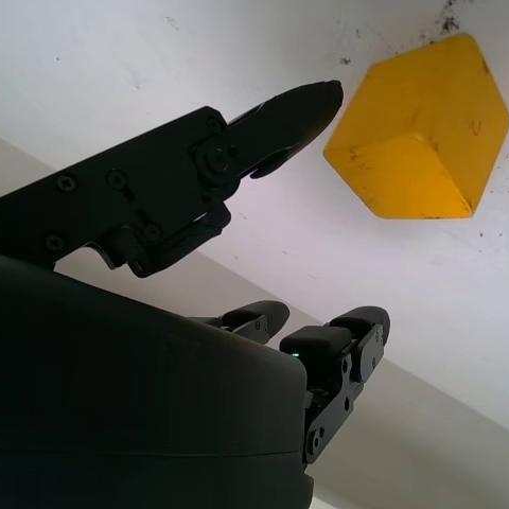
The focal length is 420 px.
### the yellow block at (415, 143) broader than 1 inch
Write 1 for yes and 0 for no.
1

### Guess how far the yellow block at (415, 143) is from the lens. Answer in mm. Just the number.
138

